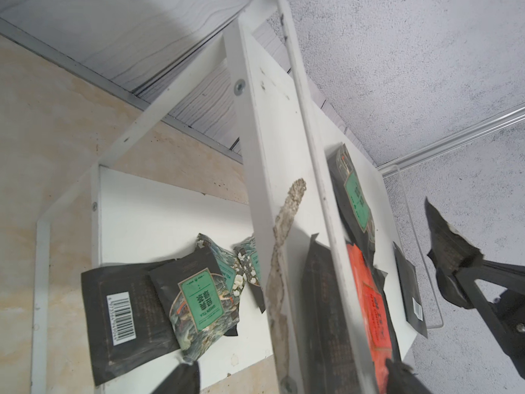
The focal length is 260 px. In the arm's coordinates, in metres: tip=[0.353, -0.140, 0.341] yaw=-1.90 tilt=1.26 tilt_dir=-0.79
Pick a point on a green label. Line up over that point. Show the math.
Green label: pixel (198, 286)
Spot straight below the gripper: (283, 370)
Gap right in the image ≈ 0.062 m, ignoring height (the point only appears left of the landing spot because of the viewpoint)
Gap up in the image ≈ 0.078 m
Image right, in the arm's axes = (cos(yaw), sin(yaw)) = (cos(-1.90), sin(-1.90)) = (-0.323, -0.946)
Image up, in the arm's axes = (-sin(yaw), cos(yaw)) = (0.946, -0.323)
Move = gap right × image right + gap up × image up = 0.062 × (-0.323, -0.946) + 0.078 × (0.946, -0.323) = (0.054, -0.084) m
Goal = tip + move = (0.353, -0.140) + (0.054, -0.084) = (0.407, -0.224) m
Distance to move = √(0.054² + (-0.084)²) = 0.100 m
Already lined up (within 0.02 m)? 0.100 ≥ 0.02, so no
